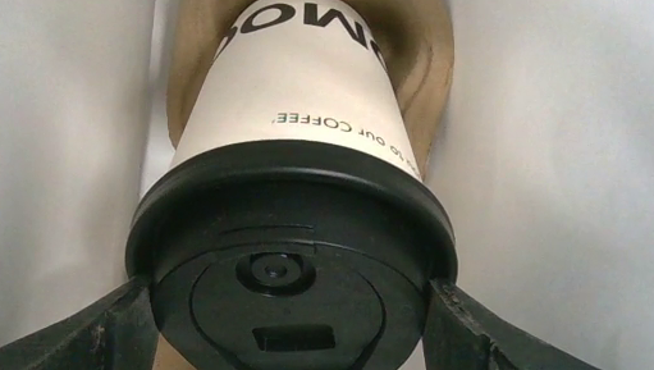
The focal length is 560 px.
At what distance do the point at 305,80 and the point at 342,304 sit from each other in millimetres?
65

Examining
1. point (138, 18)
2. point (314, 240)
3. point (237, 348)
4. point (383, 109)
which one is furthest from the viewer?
point (138, 18)

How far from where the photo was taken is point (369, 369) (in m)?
0.150

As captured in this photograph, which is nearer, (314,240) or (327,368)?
(314,240)

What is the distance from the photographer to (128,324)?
0.118 metres

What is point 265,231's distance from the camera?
125mm

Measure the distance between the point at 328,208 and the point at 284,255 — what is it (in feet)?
0.050

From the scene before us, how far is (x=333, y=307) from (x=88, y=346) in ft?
0.197

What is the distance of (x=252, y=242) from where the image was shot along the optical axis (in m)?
0.124

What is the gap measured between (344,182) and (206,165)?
33 mm

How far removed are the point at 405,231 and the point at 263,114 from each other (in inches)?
1.87

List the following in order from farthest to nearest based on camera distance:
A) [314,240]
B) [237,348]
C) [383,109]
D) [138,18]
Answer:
[138,18], [383,109], [237,348], [314,240]

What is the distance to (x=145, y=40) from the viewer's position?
9.73 inches

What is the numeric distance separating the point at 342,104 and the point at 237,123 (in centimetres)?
2.9

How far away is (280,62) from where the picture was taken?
171mm

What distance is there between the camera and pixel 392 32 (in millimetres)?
252

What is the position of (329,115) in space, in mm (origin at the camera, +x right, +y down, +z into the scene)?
(1, -18, 147)

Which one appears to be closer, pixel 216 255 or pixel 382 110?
pixel 216 255

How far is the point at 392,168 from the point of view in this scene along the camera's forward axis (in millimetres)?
137

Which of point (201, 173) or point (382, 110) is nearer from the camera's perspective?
point (201, 173)

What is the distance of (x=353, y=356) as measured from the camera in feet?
0.493

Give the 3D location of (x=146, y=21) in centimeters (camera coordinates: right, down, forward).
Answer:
(-7.8, -7.1, 24.5)

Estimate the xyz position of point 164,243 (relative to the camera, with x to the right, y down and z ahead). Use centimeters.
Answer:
(-4.0, 1.5, 13.5)
